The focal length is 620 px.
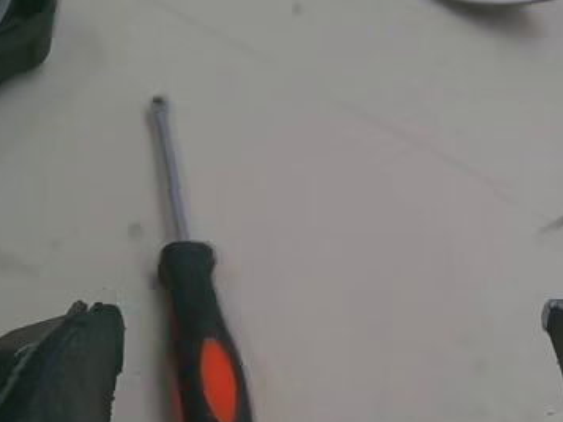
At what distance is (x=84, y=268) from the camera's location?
23.6 cm

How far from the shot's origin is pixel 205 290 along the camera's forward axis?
0.22 metres

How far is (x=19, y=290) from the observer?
22.1 cm

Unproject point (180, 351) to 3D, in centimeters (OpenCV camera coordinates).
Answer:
(-3.4, 4.8, 20.6)

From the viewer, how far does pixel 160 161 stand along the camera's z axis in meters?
0.28

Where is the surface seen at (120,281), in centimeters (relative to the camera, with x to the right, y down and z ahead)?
(-6.2, 2.7, 23.7)

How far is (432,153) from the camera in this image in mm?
358

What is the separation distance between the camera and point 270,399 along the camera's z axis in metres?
0.22

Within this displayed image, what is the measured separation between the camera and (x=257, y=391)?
0.22 metres

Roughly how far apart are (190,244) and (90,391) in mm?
154

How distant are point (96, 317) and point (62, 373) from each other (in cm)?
1.7

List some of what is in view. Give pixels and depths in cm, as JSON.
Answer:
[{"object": "screwdriver", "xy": [201, 375], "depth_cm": 19.7}]

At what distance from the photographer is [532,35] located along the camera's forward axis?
503mm

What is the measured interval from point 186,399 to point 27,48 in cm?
17.6
